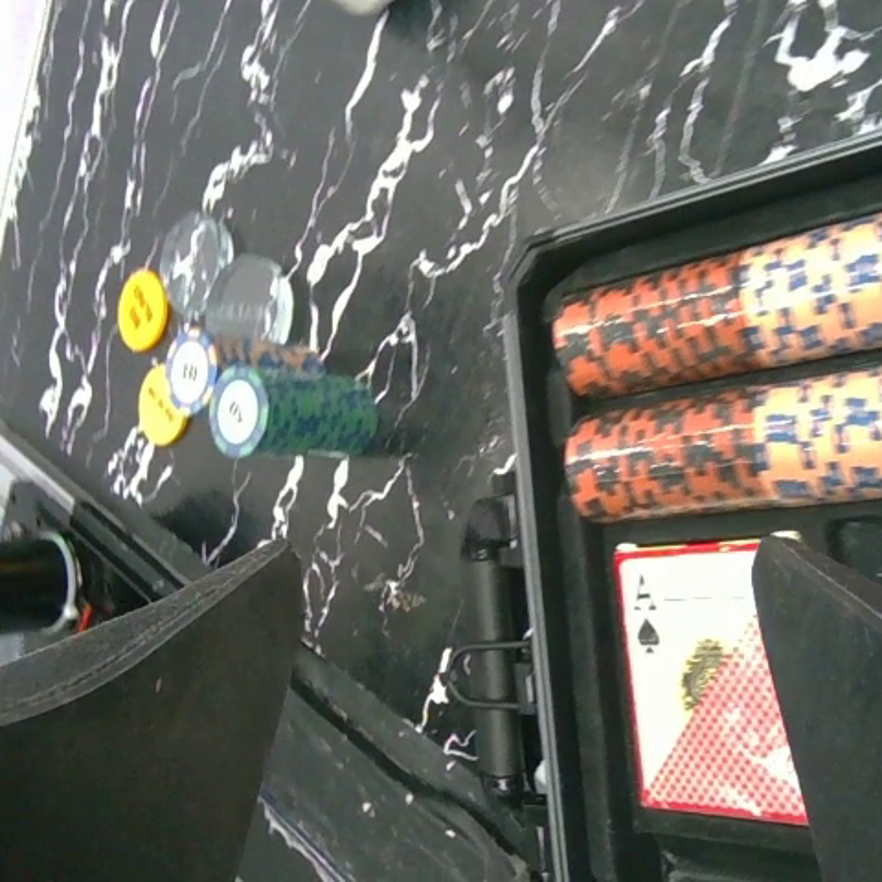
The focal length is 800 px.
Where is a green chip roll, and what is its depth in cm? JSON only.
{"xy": [282, 412], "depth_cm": 34.0}
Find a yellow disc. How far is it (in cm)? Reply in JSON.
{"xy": [140, 307], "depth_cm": 49.6}
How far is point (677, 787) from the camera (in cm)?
27.3
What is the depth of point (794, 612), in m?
0.126
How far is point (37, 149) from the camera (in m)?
0.581
